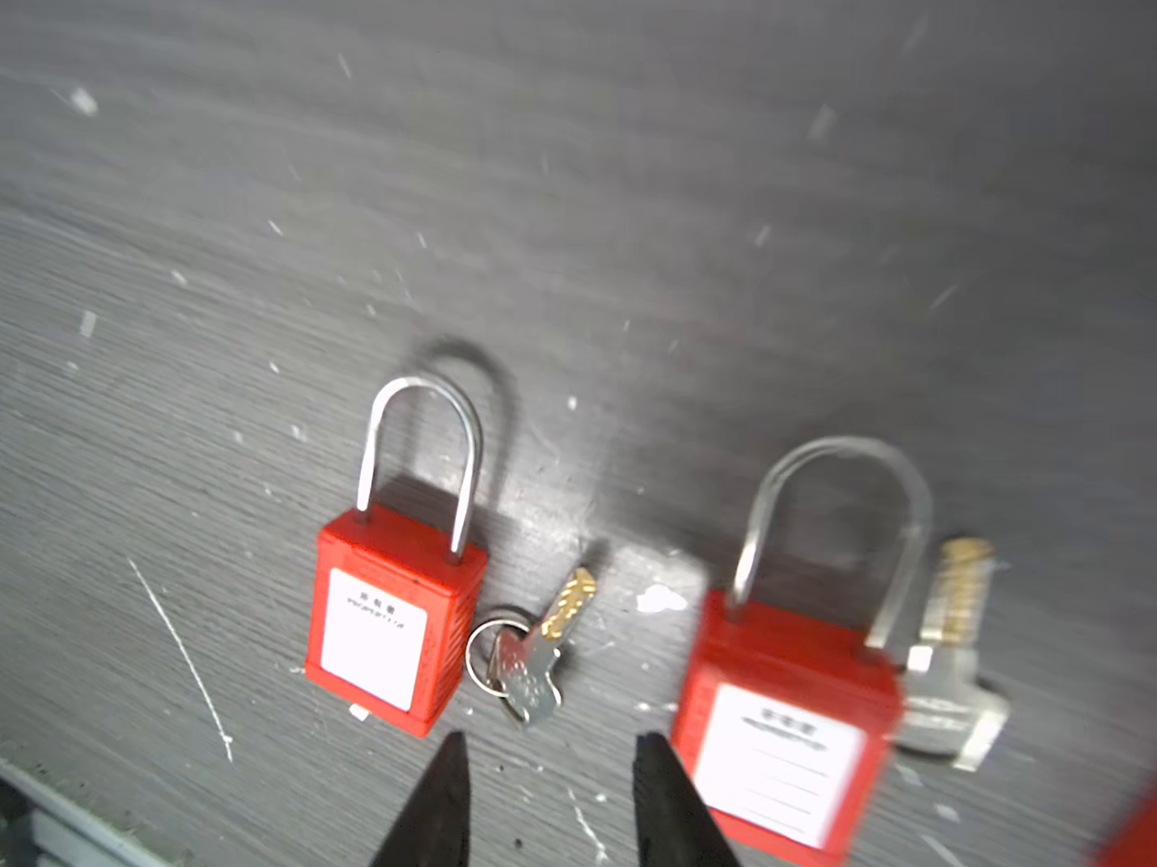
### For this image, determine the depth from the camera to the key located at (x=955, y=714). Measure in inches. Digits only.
4.6

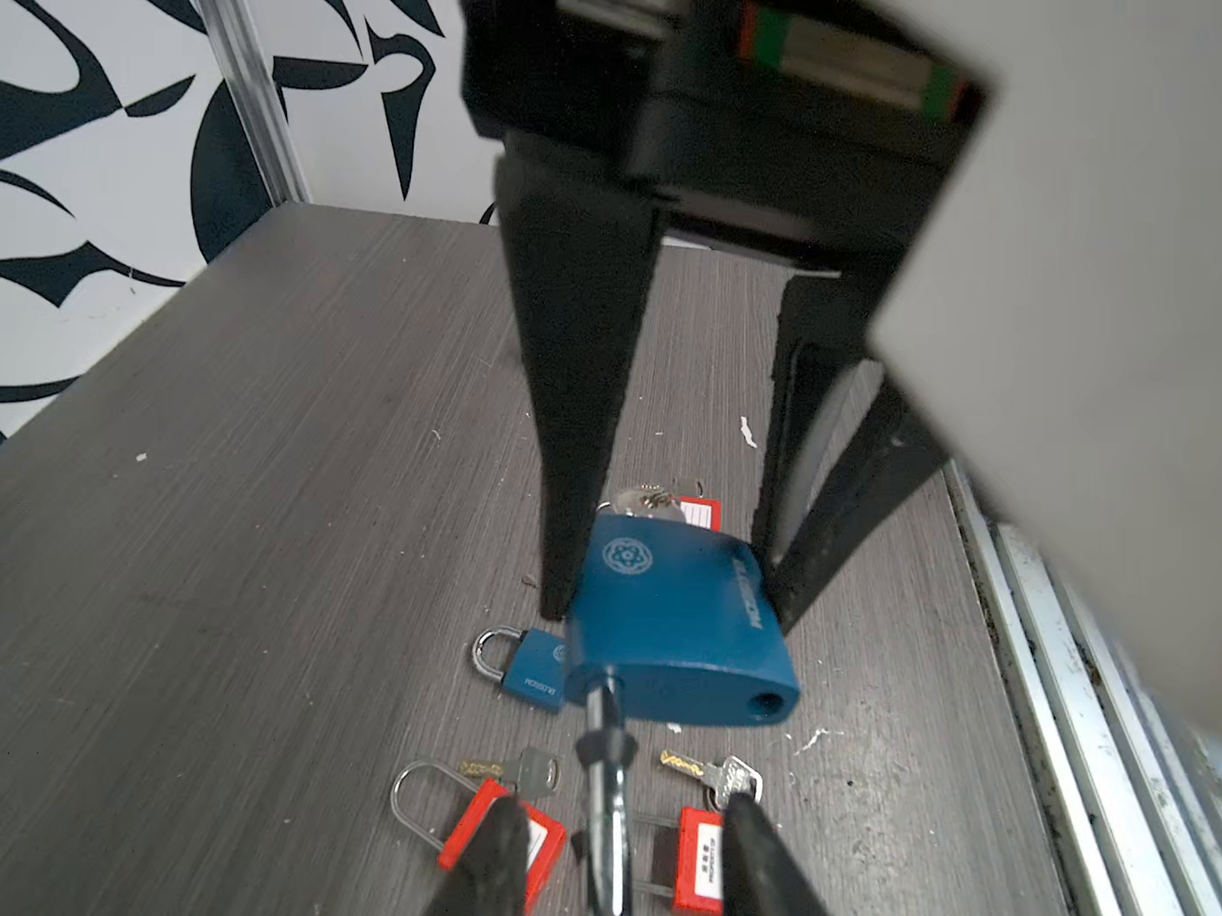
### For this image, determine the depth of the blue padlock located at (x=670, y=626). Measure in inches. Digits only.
4.1

